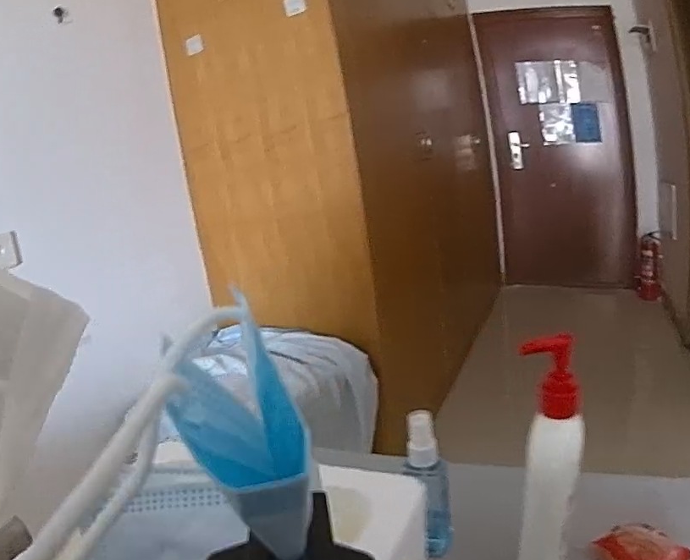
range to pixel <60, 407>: 1.14 m.
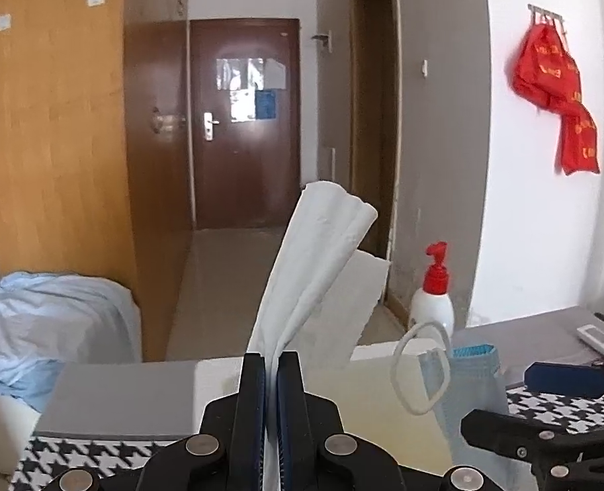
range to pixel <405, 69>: 1.92 m.
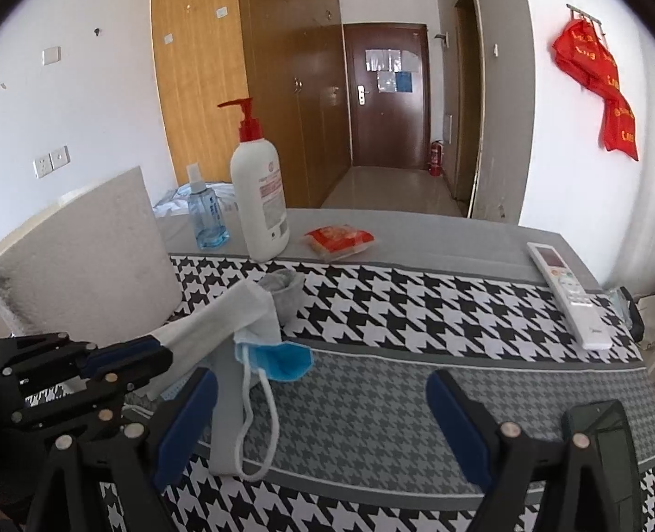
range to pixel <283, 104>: 1.54 m.
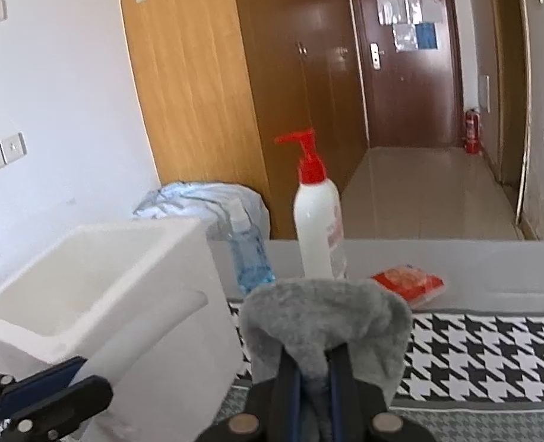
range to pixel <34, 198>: 1.11 m.
